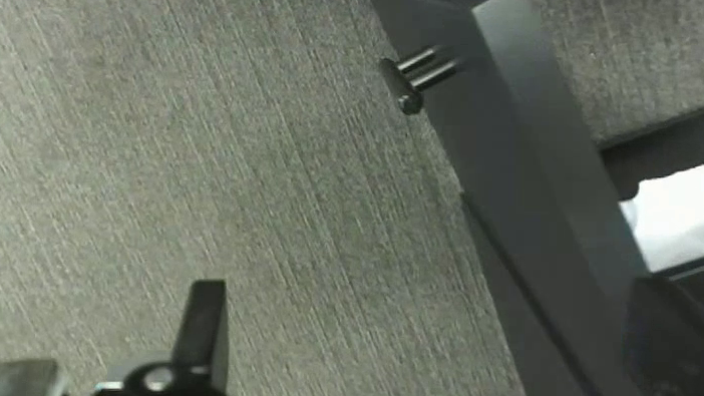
point (x=385, y=387) distance to camera - 117.2 centimeters.
Distance (point (x=385, y=387), point (x=26, y=229)) - 61.4 centimeters.
depth reading for point (x=615, y=135) - 105.0 centimeters.
sensor-to-point (x=252, y=25) distance - 102.1 centimeters.
depth of point (x=366, y=56) - 103.2 centimeters.
